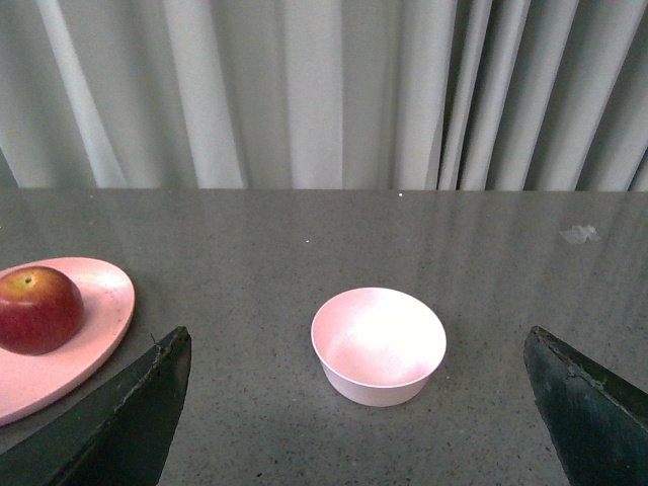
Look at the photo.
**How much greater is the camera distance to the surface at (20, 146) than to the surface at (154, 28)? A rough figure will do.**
roughly 9 centimetres

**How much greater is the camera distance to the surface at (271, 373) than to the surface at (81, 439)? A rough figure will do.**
roughly 32 centimetres

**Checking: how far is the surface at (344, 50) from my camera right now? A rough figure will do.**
roughly 58 centimetres

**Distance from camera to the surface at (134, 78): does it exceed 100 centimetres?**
no

